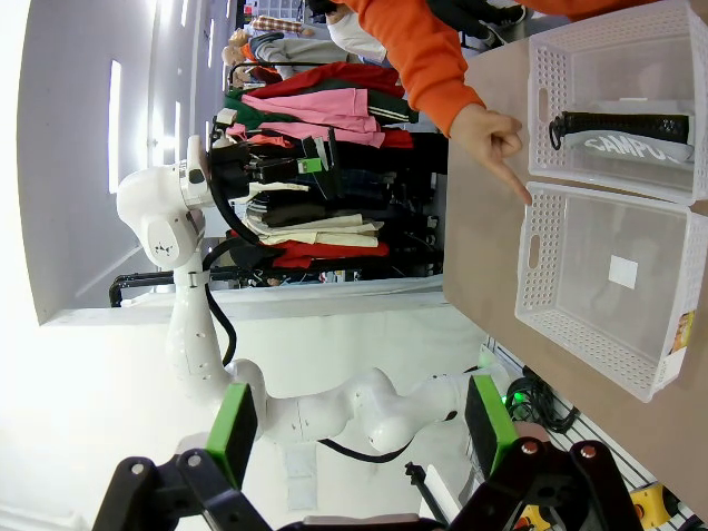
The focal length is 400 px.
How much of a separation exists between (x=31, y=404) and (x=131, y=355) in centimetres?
83.3

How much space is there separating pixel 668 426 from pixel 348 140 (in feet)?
5.565

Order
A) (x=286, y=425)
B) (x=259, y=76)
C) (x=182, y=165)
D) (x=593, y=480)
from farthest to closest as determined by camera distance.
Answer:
(x=259, y=76)
(x=286, y=425)
(x=182, y=165)
(x=593, y=480)

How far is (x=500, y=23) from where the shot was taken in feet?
6.058

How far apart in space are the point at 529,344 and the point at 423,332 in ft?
4.693

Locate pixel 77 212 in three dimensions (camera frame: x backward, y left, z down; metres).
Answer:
(-2.145, 1.768, -0.347)

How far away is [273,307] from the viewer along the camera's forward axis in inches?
79.84

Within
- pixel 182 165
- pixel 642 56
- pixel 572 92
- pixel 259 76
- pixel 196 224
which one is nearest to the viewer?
pixel 642 56

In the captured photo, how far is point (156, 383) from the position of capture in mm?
1862

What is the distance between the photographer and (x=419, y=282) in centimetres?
248.5

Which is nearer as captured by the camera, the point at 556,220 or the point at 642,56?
the point at 642,56

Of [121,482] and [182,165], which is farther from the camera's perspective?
[182,165]

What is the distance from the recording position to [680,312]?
0.304 metres

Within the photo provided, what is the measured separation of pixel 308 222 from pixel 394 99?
2.343 ft

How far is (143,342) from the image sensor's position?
5.911 ft

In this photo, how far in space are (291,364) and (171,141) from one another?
11.720 feet

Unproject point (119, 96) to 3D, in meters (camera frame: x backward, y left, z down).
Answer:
(-2.644, 1.865, -1.353)

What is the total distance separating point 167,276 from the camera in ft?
6.912

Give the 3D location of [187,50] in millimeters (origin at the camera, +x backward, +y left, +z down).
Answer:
(-4474, 2183, -2825)

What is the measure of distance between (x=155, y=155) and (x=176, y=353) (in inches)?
148.13

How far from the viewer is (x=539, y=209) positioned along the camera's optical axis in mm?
560

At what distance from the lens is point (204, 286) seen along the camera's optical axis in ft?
2.287

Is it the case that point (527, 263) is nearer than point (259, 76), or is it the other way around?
point (527, 263)
